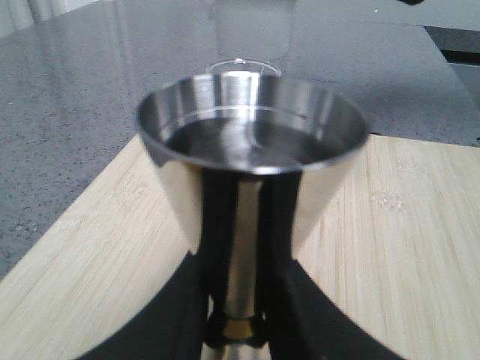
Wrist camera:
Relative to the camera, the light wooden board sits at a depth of 0.204 meters.
